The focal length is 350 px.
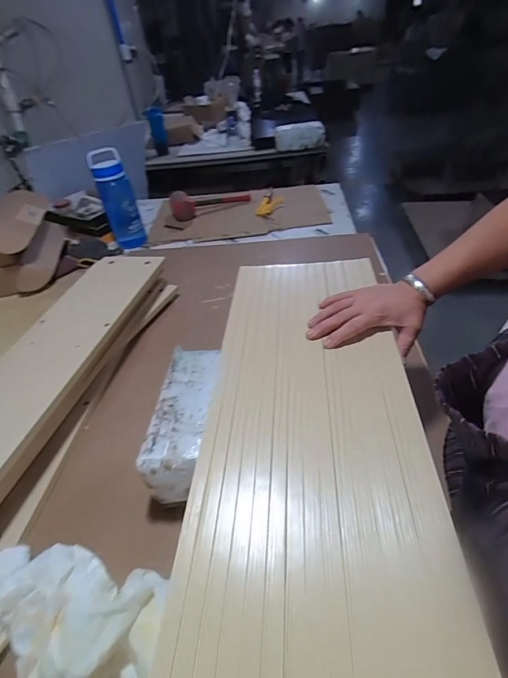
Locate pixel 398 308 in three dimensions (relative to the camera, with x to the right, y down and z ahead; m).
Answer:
(0.195, -0.042, 0.475)

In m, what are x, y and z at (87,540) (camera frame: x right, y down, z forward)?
(-0.240, 0.290, 0.506)

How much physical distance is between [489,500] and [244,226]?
3.766 ft

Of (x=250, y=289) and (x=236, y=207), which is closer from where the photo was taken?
(x=250, y=289)

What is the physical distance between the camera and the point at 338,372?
0.450m

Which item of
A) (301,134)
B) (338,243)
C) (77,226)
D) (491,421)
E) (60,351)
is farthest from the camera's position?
(301,134)

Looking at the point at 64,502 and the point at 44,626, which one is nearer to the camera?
the point at 44,626

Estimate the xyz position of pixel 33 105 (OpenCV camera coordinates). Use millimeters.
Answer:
(-1043, -1102, 1657)

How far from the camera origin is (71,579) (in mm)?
386

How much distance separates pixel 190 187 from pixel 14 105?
120.4cm

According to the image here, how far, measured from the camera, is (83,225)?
4.125 ft

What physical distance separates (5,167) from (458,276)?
1.800 meters

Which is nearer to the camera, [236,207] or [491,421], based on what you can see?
[491,421]

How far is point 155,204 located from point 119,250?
495 mm

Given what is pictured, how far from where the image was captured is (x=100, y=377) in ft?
2.220

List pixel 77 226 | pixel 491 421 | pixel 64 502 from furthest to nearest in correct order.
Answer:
pixel 77 226, pixel 64 502, pixel 491 421

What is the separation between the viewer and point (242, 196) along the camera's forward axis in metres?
1.522

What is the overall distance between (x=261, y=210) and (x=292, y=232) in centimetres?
22.1

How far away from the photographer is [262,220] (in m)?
1.305

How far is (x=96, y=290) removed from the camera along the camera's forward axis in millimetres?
795

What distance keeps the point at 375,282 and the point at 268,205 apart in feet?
2.786

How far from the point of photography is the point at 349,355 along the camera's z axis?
46.5 centimetres

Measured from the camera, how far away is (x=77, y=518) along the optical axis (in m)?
0.521
